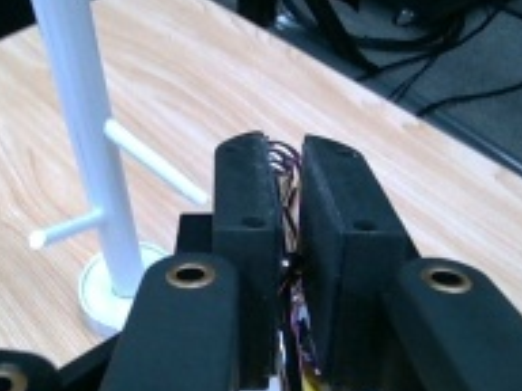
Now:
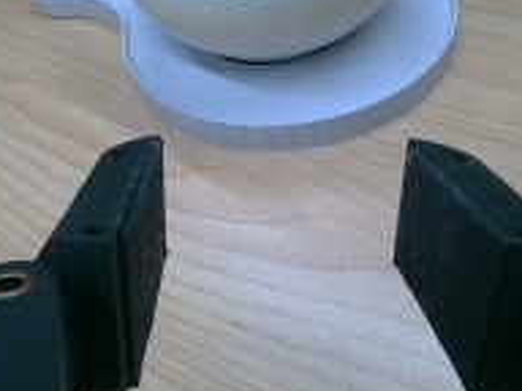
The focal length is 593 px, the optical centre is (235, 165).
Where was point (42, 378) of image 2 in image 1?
on the gripper
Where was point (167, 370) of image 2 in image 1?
out of view
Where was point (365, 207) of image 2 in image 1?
out of view
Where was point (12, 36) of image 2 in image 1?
[47, 346]
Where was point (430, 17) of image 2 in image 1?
out of view
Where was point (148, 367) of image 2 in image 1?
out of view
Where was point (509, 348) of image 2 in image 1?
on the gripper
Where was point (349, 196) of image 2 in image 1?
out of view
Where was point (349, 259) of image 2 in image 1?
out of view
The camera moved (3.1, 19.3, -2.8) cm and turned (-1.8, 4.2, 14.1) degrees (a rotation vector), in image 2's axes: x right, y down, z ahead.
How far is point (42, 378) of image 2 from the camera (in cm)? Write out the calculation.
Match in image 1: it moves with the camera, so can't triangulate
Estimated depth ≈ 5.5 cm
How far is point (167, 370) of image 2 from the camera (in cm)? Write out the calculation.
Match in image 1: out of view, so can't triangulate
Estimated depth ≈ 20.0 cm
